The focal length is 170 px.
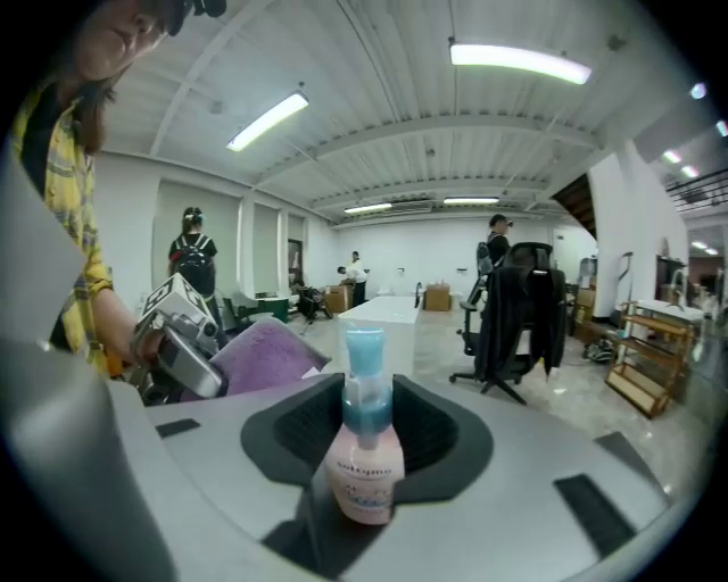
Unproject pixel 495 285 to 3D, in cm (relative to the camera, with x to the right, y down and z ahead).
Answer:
(70.6, -3.4, 82.8)

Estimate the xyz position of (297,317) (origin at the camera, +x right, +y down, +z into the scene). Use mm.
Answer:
(-1648, 601, 3805)

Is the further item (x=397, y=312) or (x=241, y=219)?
(x=241, y=219)

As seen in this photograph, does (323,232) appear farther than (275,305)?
Yes

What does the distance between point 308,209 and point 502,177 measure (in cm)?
462.1

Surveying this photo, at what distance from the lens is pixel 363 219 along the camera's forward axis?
4.771 metres

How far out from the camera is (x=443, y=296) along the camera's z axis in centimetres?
401.3

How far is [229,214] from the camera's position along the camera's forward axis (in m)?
2.611

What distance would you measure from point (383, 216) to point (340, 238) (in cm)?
156.2

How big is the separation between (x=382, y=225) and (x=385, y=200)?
0.765 meters

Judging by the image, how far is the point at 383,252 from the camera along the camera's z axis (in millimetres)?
4854

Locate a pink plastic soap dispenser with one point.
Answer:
(364, 479)

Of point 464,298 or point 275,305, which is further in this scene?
point 464,298

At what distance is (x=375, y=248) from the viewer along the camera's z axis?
4.922m

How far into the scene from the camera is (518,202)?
10.731 feet

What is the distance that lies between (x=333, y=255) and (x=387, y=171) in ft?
10.479

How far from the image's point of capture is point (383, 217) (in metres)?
4.549

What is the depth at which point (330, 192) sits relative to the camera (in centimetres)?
377.6
